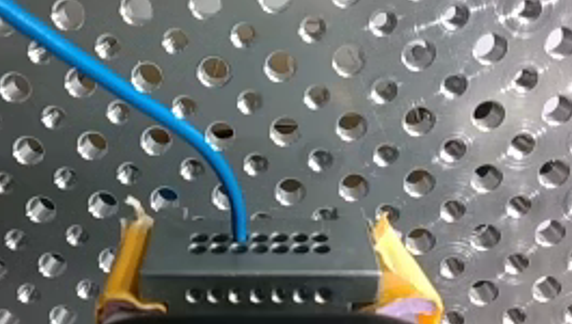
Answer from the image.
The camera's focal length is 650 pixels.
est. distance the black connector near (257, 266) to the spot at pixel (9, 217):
13.2 cm
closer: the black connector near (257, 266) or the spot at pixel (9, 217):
the black connector near (257, 266)
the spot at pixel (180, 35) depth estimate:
18.9 cm
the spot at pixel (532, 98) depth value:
19.7 cm
